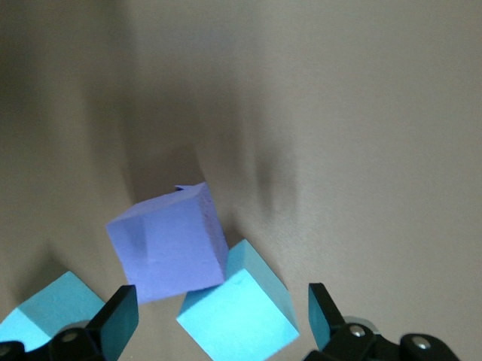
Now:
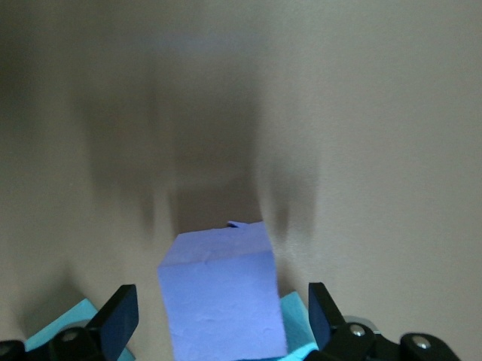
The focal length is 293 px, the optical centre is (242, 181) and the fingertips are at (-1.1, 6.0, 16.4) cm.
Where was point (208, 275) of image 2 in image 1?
[148, 225]
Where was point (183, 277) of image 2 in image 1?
[128, 229]
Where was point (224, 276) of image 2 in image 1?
[161, 224]
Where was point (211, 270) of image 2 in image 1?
[149, 220]
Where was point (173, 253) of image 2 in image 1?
[123, 214]
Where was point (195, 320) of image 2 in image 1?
[144, 264]
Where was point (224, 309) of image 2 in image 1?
[166, 251]
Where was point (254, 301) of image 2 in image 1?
[189, 241]
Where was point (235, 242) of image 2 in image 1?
[174, 198]
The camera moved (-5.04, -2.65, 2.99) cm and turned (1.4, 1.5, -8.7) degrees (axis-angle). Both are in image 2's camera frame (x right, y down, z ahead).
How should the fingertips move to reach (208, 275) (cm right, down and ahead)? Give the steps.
In image 1: (148, 225)
Lens distortion: small
Without the rotation = (148, 225) rotated by (-1.4, -1.5, 8.7) degrees = (133, 217)
Shift in x = 133 - 208 = -75 px
Pixels from centre = 133 - 242 = -109 px
Depth = (focal length * move right - pixels from centre * move ahead) / shift = (293 * (-5.04) - (-109) * 2.99) / (-75) = (-1476.72 - (-325.91)) / (-75) = -1150.81 / (-75) = 15.3 cm
Right of the camera = (x - centre x) * depth / focal length = (208 - 242) * 15.3 / 293 = -1.8 cm
Down from the camera = (y - centre y) * depth / focal length = (275 - 181) * 15.3 / 293 = 4.9 cm
From the fingertips = (right, down, depth) - fingertips = (-1.8, 4.9, 15.3) - (-1.1, 6.0, 16.4) = (-0.7, -1.1, -1.1) cm
Is that point where the fingertips would close? maybe
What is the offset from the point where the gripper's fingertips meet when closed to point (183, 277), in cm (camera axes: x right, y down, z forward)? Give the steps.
In image 1: (128, 229)
Lens distortion: small
Without the rotation = (128, 229) rotated by (-1.4, -1.5, 8.7) degrees = (112, 218)
Shift in x = 112 - 183 = -71 px
Pixels from centre = 112 - 242 = -130 px
Depth = (focal length * move right - pixels from centre * move ahead) / shift = (293 * (-5.04) - (-130) * 2.99) / (-71) = (-1476.72 - (-388.7)) / (-71) = -1088.02 / (-71) = 15.3 cm
Right of the camera = (x - centre x) * depth / focal length = (183 - 242) * 15.3 / 293 = -3.1 cm
Down from the camera = (y - centre y) * depth / focal length = (277 - 181) * 15.3 / 293 = 5.0 cm
From the fingertips = (right, down, depth) - fingertips = (-3.1, 5.0, 15.3) - (-1.1, 6.0, 16.4) = (-2.0, -1.0, -1.1) cm
Is that point where the fingertips would close? maybe
